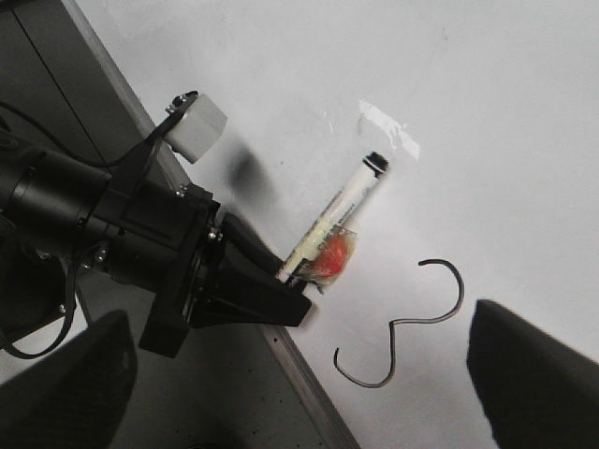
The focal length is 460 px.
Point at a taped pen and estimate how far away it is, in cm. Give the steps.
Position in the image: (365, 178)
Edge pixels: (323, 212), (341, 226)
Apparent span = sqrt((341 - 323)^2 + (226 - 212)^2) = 23 px
True span ≈ 1.5 cm
Depth = focal length * true span / apparent span = 460 * 1.5 / 23 = 30.0 cm
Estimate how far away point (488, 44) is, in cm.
24.8
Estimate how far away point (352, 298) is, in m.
0.29
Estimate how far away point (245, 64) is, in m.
0.38
